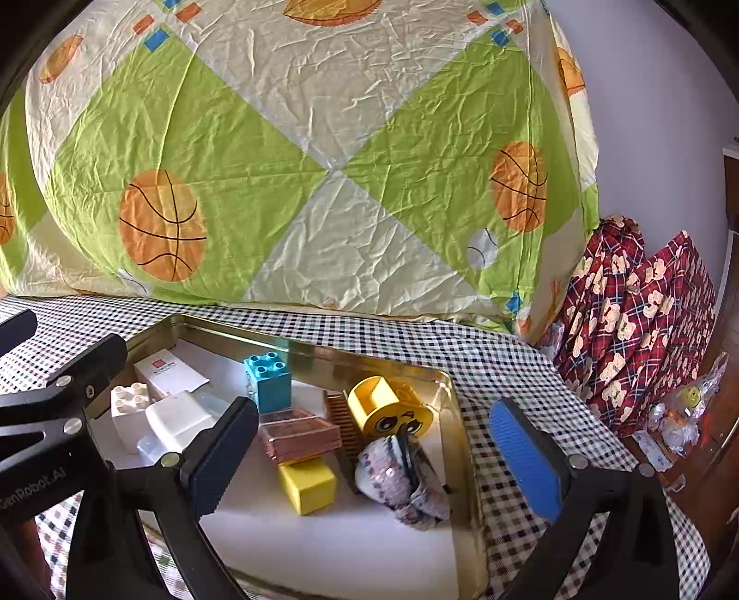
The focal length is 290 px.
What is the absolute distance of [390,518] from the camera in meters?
0.15

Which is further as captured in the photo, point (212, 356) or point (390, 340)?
point (390, 340)

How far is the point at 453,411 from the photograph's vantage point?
0.21 m

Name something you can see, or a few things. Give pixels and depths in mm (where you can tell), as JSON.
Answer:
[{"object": "speckled pouch", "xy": [402, 480], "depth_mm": 136}, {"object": "basketball-print sheet", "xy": [277, 162], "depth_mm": 310}, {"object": "yellow cube", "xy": [307, 485], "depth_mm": 135}, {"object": "turquoise block", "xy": [268, 381], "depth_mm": 208}, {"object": "brown comb", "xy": [342, 420]}, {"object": "pink clear case", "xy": [300, 434]}]

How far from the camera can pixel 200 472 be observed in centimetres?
6.0

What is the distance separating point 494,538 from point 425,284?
0.35 m

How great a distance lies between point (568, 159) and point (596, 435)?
1.683ft

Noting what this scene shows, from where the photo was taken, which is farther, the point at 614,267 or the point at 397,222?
the point at 614,267

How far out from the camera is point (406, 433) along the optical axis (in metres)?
0.16

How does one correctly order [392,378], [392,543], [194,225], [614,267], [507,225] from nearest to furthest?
1. [392,543]
2. [392,378]
3. [194,225]
4. [507,225]
5. [614,267]

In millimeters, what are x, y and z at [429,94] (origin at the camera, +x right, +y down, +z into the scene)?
(82, -322, 311)

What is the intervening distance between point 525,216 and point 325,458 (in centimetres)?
45.8

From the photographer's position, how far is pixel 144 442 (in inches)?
5.07

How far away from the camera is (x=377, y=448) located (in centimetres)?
15.9

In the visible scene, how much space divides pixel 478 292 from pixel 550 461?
1.375 feet

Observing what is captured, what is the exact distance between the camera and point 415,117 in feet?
1.06

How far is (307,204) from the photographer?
0.34 meters

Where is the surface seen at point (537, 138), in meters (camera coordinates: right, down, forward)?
(0.291, -0.317, 0.363)
